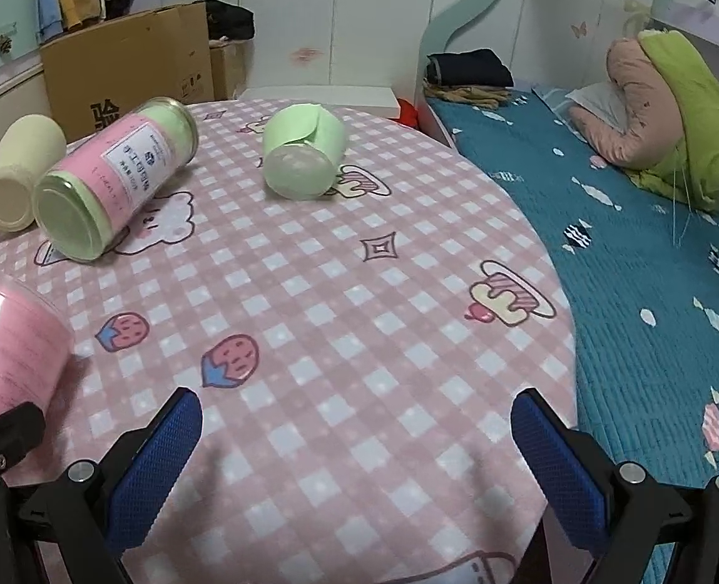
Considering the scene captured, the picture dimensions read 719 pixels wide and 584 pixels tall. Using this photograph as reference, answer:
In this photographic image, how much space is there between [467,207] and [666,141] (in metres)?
1.14

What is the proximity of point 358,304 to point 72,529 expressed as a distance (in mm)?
166

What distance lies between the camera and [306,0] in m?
1.21

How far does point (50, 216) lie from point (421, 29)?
159.7cm

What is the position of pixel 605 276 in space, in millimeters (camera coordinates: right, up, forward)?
(495, 29, 665)

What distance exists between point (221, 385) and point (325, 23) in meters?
1.60

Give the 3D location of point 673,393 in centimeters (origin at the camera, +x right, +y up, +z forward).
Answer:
(51.3, -16.9, 46.1)

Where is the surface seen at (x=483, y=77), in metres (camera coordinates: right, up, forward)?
(0.465, 0.795, 1.227)

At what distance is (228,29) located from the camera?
3.612ft

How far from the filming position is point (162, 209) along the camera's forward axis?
25.7cm

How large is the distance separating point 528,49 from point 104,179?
5.812 feet

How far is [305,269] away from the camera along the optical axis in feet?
0.71

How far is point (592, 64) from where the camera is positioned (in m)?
1.34

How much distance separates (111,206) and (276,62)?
1518mm

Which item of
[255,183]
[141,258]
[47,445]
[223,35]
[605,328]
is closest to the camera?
[47,445]

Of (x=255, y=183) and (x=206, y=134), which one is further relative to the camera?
(x=206, y=134)

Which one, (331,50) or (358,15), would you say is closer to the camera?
(358,15)

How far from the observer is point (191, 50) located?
0.88 meters

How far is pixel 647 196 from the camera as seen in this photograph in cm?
94.1

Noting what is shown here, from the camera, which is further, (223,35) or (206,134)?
(223,35)

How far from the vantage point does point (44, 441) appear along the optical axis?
0.13m

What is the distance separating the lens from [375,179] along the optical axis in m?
0.29

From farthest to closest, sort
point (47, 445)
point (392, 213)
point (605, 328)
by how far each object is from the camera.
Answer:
1. point (605, 328)
2. point (392, 213)
3. point (47, 445)
